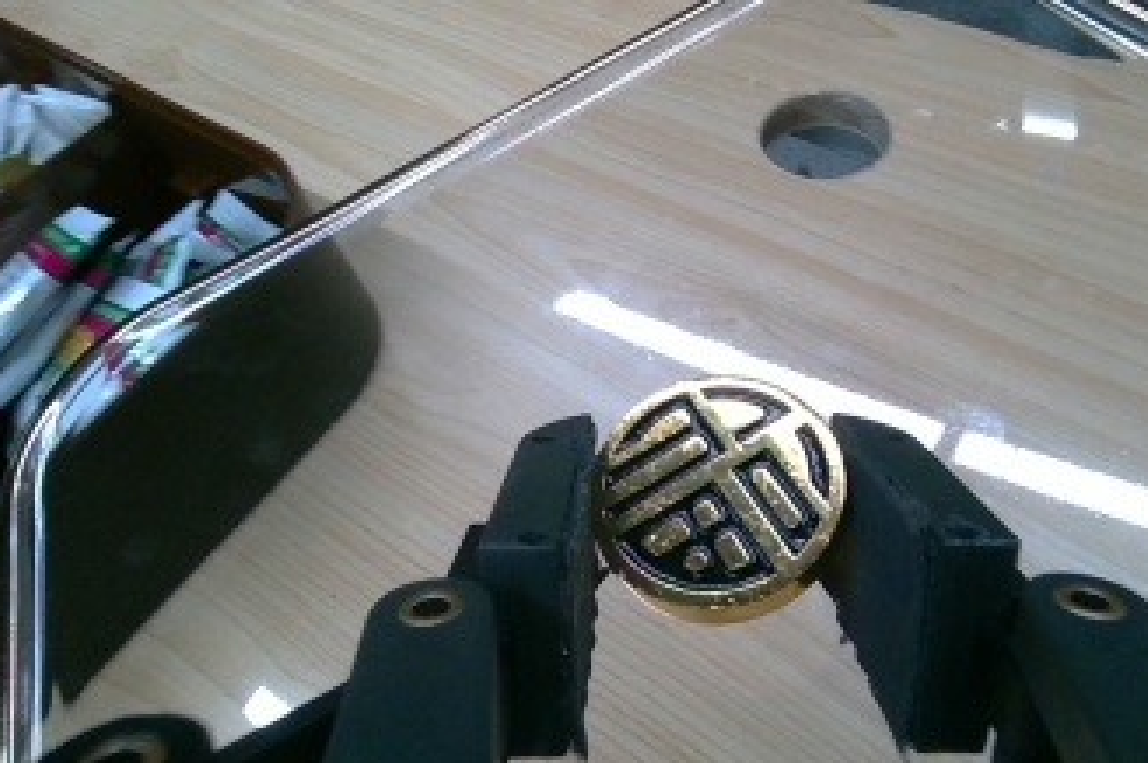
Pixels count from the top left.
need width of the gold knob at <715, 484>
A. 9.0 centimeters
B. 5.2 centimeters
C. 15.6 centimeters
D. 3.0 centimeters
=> D
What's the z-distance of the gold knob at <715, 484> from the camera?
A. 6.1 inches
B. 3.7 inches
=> B
